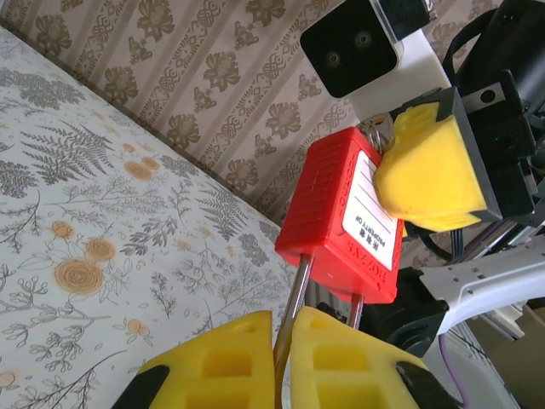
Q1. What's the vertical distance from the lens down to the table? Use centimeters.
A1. 25.0 centimetres.

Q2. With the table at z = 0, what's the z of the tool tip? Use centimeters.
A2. 19.4 centimetres.

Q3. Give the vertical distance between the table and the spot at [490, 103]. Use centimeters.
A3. 29.2 centimetres.

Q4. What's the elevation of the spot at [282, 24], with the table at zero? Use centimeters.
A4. 28.0 centimetres.

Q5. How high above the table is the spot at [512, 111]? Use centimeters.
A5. 29.4 centimetres.

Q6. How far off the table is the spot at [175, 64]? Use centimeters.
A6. 11.3 centimetres.

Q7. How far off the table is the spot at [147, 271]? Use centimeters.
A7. 0.0 centimetres.

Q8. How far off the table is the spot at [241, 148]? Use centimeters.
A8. 6.3 centimetres.

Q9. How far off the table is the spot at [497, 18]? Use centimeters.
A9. 34.3 centimetres.

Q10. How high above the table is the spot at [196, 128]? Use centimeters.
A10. 4.0 centimetres.

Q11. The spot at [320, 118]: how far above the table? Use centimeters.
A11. 20.0 centimetres.

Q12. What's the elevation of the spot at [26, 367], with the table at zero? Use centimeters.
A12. 0.0 centimetres.

